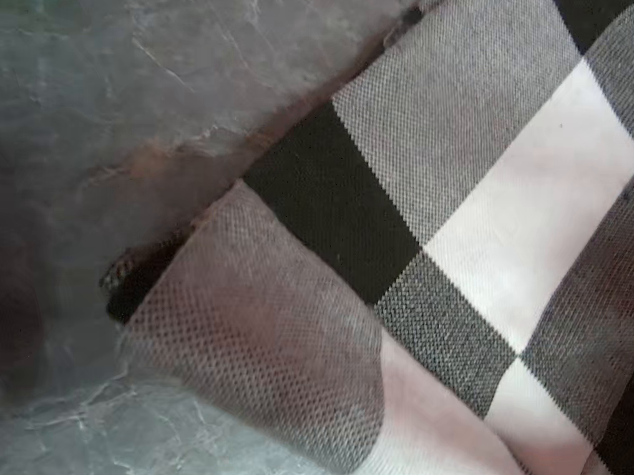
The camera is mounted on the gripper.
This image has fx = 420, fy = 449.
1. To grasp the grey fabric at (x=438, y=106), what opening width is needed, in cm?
8 cm
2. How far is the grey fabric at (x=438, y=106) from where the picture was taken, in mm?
216 mm
